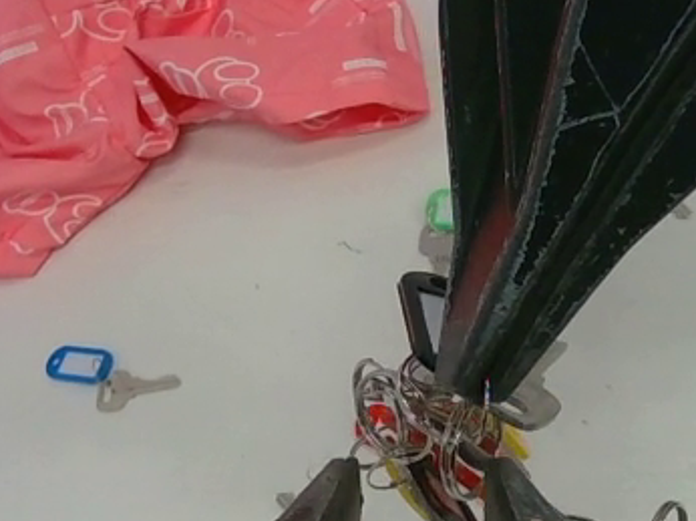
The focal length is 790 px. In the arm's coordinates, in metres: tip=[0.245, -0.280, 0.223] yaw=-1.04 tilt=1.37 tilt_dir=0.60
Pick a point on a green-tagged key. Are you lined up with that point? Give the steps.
Green-tagged key: pixel (433, 214)
Spot straight below the gripper: (432, 488)
Error right in the picture ≈ -0.057 m
Error up in the picture ≈ 0.225 m
Picture right, in the arm's axes = (cos(yaw), sin(yaw)) = (cos(-1.04), sin(-1.04)) = (0.506, -0.862)
Picture up, in the arm's axes = (-sin(yaw), cos(yaw)) = (0.862, 0.506)
Move = error right × picture right + error up × picture up = -0.057 × (0.506, -0.862) + 0.225 × (0.862, 0.506) = (0.165, 0.163) m
Goal = tip + move = (0.245, -0.280) + (0.165, 0.163) = (0.410, -0.117) m
Length of the move = √(0.165² + 0.163²) = 0.232 m
Lined up (within 0.02 m)? 0.232 ≥ 0.02, so no
